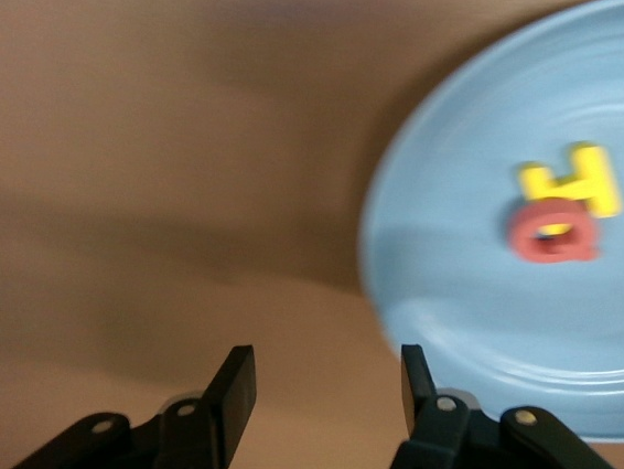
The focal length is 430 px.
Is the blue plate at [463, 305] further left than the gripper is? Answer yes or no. No.
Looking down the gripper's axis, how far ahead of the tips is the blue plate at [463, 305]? 4.1 cm.
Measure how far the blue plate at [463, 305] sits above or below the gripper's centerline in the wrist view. Up by 0.8 cm.
